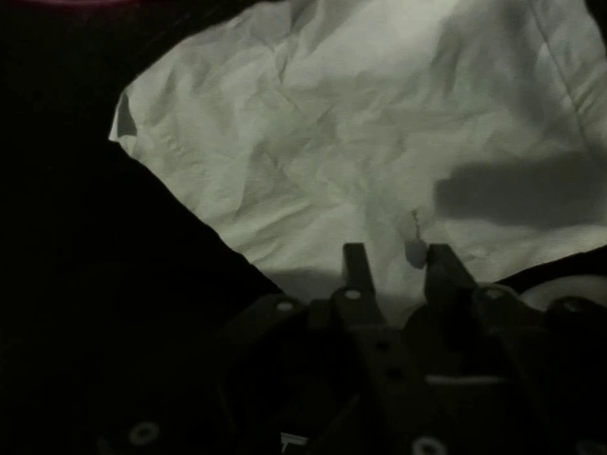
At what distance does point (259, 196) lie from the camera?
240 millimetres

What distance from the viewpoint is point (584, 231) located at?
235 mm

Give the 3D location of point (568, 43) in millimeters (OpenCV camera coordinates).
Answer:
(102, -71, 178)

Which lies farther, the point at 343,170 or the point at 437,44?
the point at 343,170

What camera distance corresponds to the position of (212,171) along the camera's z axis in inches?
9.20

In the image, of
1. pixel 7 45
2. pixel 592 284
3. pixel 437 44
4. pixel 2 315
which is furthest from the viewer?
pixel 2 315

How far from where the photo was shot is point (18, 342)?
23.6 centimetres

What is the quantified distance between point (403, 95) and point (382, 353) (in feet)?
0.426

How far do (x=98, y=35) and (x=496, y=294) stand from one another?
183 mm

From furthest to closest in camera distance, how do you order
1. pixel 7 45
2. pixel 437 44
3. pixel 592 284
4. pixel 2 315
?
pixel 2 315 > pixel 592 284 > pixel 7 45 > pixel 437 44

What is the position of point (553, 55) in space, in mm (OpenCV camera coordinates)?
(98, -67, 180)

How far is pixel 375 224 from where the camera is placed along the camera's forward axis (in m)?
0.243

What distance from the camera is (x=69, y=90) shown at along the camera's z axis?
0.698 ft

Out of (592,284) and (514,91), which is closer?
(514,91)

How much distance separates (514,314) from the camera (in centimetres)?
11.7

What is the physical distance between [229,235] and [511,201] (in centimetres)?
14.9

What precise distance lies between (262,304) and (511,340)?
60mm

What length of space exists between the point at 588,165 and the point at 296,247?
0.150 meters

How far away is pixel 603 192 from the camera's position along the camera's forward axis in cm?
22.0

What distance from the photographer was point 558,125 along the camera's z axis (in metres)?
0.197

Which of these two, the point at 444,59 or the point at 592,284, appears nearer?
the point at 444,59

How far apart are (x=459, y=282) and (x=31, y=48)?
0.199 m

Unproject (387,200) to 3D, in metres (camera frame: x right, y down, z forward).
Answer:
(0.042, -0.014, 0.234)
